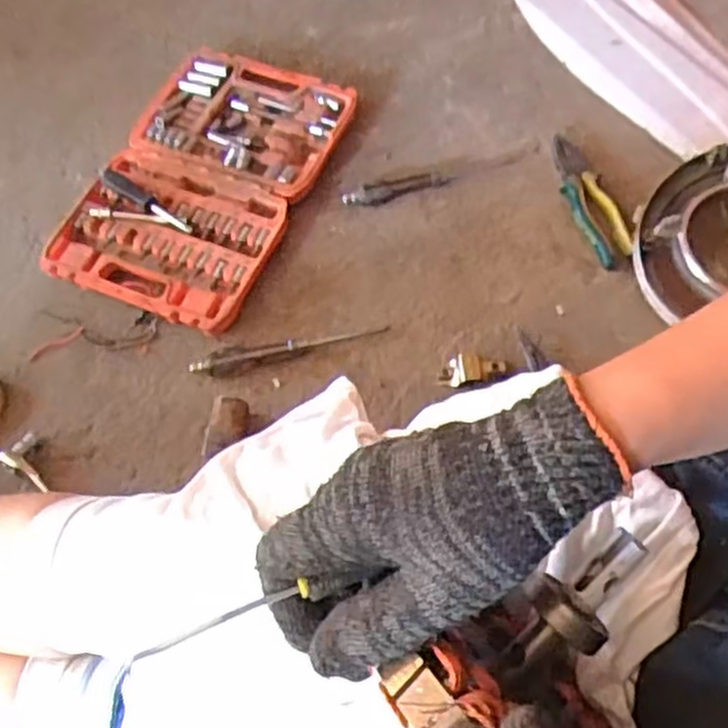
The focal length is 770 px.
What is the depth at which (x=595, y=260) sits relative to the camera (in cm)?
86.9

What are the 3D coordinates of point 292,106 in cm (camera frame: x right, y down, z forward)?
(-8.8, -31.4, 94.4)

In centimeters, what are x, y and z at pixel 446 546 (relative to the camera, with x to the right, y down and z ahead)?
(3.0, 6.6, 28.0)

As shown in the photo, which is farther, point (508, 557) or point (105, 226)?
point (105, 226)

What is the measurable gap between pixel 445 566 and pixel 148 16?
97.8 cm

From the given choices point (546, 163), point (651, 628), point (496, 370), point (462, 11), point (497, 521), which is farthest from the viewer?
point (462, 11)

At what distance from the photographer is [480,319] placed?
0.840m

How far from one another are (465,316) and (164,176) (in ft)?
1.278

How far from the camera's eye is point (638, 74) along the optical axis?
0.973 metres

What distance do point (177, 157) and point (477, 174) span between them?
1.178ft

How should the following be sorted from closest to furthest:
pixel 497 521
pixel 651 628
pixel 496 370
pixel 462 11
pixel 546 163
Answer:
pixel 497 521, pixel 651 628, pixel 496 370, pixel 546 163, pixel 462 11

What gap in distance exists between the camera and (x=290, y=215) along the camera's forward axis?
0.892 meters

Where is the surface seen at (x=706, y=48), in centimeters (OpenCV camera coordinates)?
(44.1, -40.7, 99.6)

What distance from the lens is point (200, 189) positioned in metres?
0.898

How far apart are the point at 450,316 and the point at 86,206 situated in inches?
17.16

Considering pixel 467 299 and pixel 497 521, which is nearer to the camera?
pixel 497 521

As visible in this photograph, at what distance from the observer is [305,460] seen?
0.469 metres

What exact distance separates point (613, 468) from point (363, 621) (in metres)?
0.109

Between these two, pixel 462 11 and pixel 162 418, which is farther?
pixel 462 11

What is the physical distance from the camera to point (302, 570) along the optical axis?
304mm

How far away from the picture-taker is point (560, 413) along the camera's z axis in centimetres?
28.6

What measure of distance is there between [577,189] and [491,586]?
0.704 meters

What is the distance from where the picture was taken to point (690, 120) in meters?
0.929
